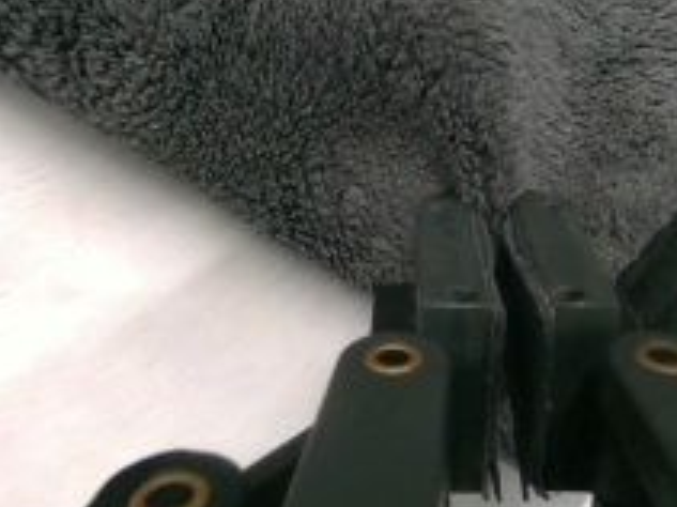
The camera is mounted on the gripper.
<question>How far off is the fleece at 380,17 from whoever took this picture? Measure in inches. Answer in JSON.</question>
<answer>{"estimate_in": 4.0}</answer>
<question>Let me know the depth of the point at 672,219. Measure in inches. Answer in JSON.</question>
<answer>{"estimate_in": 4.4}</answer>
